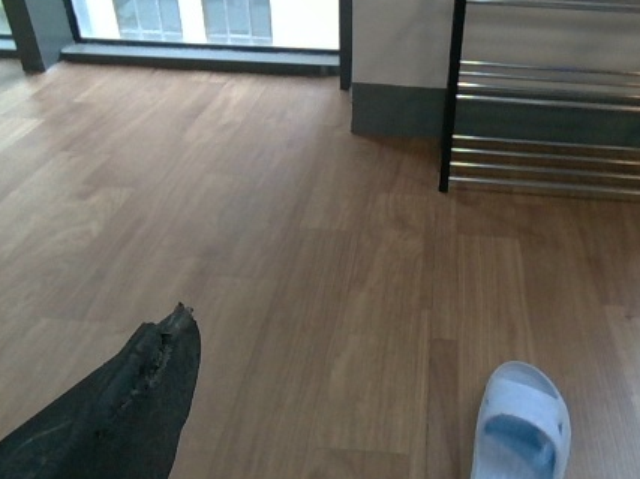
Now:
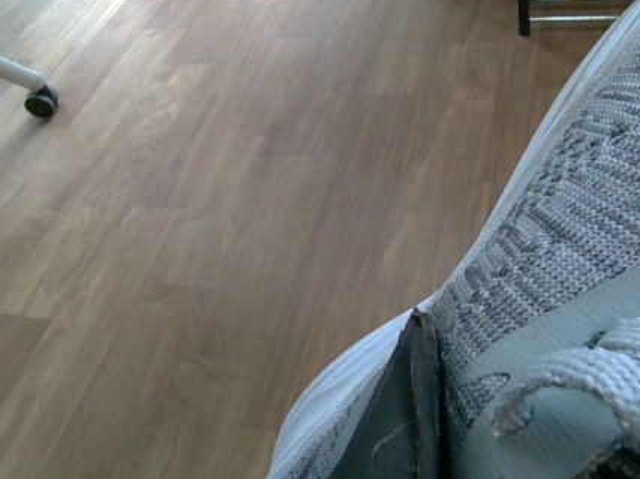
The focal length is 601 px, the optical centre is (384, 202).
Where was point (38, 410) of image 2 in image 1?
out of view
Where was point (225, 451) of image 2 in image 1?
out of view
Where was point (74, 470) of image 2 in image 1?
out of view
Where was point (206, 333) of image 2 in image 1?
hidden
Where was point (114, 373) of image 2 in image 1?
out of view
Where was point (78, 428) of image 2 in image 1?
out of view
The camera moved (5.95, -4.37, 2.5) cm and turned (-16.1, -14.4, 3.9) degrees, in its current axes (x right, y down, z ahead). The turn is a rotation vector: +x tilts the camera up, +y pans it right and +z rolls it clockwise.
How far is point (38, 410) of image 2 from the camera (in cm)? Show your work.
Same point in image 1: out of view, so can't triangulate
Depth by eye ≈ 67.4 cm
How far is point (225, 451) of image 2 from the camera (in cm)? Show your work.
Same point in image 1: out of view, so can't triangulate
Depth by eye ≈ 59.9 cm
